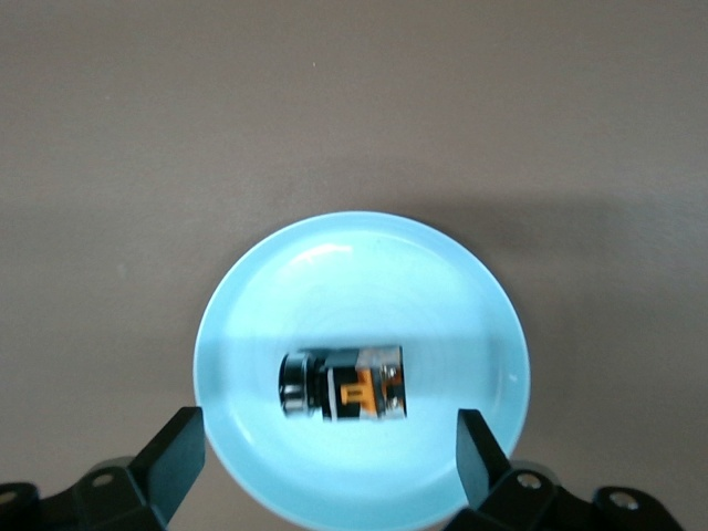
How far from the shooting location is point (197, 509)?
0.269 metres

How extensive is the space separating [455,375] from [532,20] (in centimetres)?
19.8

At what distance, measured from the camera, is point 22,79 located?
24.9 centimetres

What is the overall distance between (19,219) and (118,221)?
0.063 meters

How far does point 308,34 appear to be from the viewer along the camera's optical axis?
23.5cm

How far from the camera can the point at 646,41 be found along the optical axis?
0.224m

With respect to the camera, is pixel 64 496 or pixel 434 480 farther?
pixel 434 480

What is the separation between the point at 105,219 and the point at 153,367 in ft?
0.308

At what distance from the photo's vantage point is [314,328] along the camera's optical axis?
247 mm

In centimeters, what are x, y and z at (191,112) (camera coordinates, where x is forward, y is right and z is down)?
(24.4, -9.5, -9.0)

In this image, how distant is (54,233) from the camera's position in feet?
0.843

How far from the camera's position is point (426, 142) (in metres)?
0.237

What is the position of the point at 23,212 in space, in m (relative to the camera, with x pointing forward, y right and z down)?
(0.257, -0.202, -0.035)

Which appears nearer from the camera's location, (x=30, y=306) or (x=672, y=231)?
(x=672, y=231)

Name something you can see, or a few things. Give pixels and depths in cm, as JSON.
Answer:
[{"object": "light blue plate", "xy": [365, 266], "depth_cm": 23.9}, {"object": "orange switch", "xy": [346, 389], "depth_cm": 21.8}]

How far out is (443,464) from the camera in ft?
0.816

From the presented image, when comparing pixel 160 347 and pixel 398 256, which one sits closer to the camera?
pixel 398 256

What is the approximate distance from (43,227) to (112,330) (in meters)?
0.074
